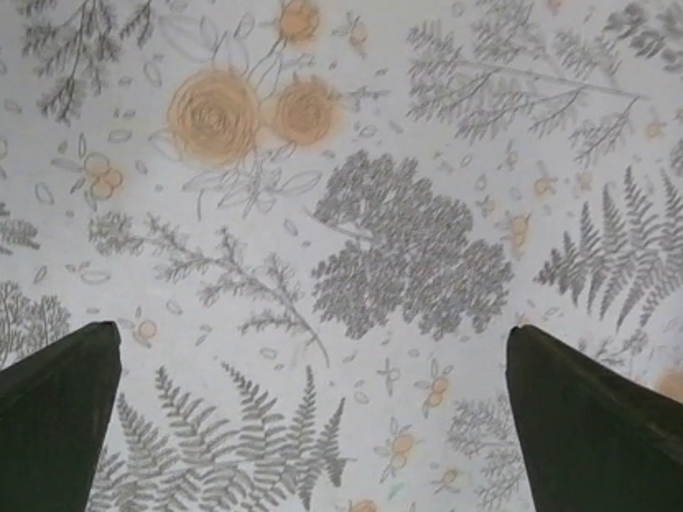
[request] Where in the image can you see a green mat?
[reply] no green mat visible
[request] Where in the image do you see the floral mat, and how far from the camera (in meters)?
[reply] 316,344, 0.339 meters
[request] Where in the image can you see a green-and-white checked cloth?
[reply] can't see any green-and-white checked cloth
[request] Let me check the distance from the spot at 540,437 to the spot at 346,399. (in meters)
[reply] about 0.233 meters
